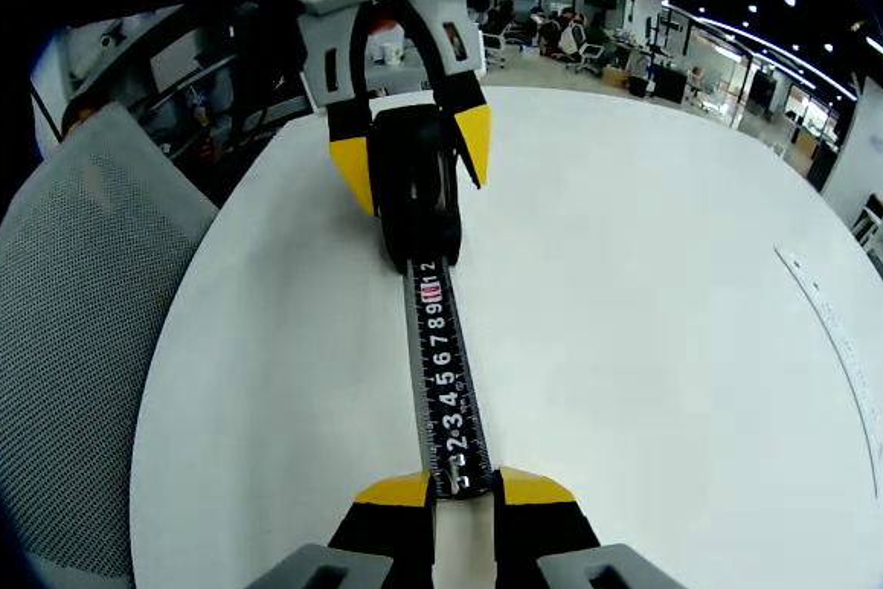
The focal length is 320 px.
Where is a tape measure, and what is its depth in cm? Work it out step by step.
Pixel: (447, 411)
Edge pixels: (414, 385), (471, 373)
Span in the image = √((471 − 414)² + (385 − 373)²) = 58 px
Actual span ≈ 2.5 cm
Depth = focal length × actual span ÷ span in the image = 320 × 2.5 ÷ 58 = 13.8 cm
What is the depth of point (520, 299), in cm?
17.9
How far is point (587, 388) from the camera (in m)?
0.15
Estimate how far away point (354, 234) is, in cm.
22.0
